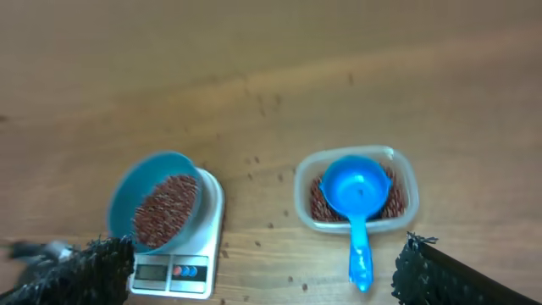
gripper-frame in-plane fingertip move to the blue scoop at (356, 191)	Right: 12.9 centimeters; down: 15.5 centimeters
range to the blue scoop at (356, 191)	41.3 centimeters
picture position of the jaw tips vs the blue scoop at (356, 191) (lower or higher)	Lower
